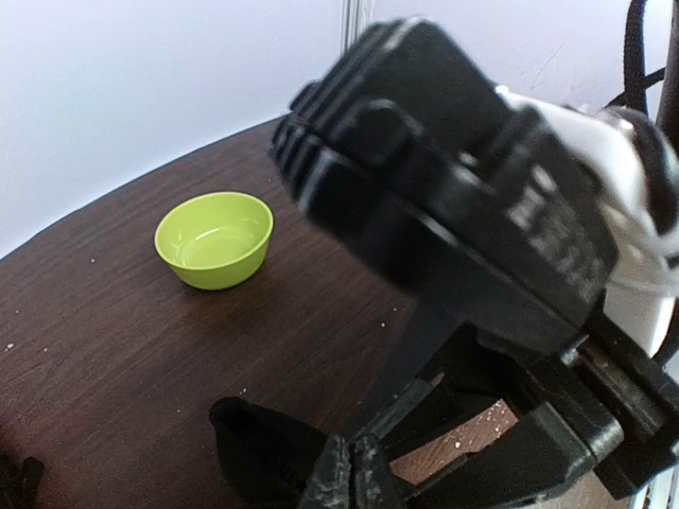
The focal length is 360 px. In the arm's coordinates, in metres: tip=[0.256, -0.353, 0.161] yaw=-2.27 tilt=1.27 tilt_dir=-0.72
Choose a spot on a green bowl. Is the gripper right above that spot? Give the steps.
Green bowl: at (214, 239)
Spot straight below the gripper: below the image
Gap right in the image ≈ -0.134 m
Gap up in the image ≈ 0.247 m
Image right, in the arm's axes = (cos(yaw), sin(yaw)) = (cos(-2.27), sin(-2.27)) = (-0.644, -0.765)
Image up, in the arm's axes = (-sin(yaw), cos(yaw)) = (0.765, -0.644)
Move = gap right · image right + gap up · image up = -0.134 · (-0.644, -0.765) + 0.247 · (0.765, -0.644) = (0.275, -0.057) m
Goal = tip + move = (0.256, -0.353) + (0.275, -0.057) = (0.531, -0.410) m
Length of the move = √(0.275² + (-0.057)²) = 0.281 m
Lined up (within 0.02 m)? 0.281 ≥ 0.02, so no
